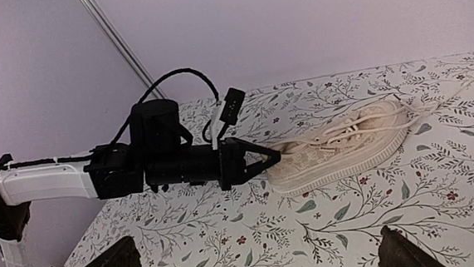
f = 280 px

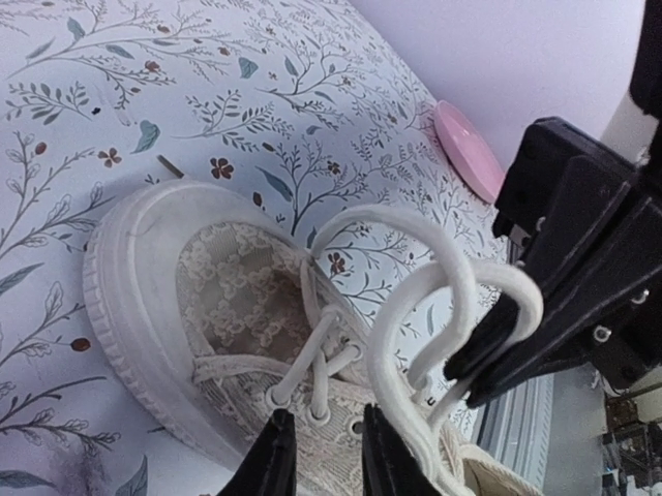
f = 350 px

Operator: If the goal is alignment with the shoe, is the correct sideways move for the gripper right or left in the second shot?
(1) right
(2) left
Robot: 2
